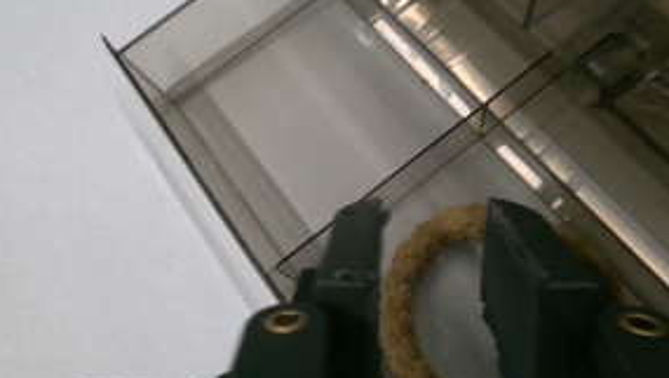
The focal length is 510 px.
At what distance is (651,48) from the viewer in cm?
8.3

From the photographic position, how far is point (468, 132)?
144mm

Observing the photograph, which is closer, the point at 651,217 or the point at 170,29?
the point at 651,217

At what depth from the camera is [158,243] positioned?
15.2 cm

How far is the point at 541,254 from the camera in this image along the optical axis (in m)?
0.074

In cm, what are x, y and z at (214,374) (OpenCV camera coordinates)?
(-3.1, 4.8, 13.4)

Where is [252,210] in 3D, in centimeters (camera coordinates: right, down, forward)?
(-2.3, 0.6, 15.0)

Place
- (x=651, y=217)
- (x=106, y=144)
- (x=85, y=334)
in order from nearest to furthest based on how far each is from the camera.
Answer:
1. (x=651, y=217)
2. (x=85, y=334)
3. (x=106, y=144)

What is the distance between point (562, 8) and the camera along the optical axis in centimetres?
9.8

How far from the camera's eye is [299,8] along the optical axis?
0.568 ft

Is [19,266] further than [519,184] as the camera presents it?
Yes

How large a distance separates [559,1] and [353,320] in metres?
0.074

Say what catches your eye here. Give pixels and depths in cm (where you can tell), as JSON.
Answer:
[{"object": "ring", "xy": [419, 318]}, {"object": "open drawer", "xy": [226, 106], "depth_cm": 16.5}]

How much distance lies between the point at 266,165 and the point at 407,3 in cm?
6.9

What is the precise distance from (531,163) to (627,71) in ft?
0.177

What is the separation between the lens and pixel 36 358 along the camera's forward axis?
14.7cm

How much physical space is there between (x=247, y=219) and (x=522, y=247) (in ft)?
0.296

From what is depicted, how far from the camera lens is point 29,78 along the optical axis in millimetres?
186
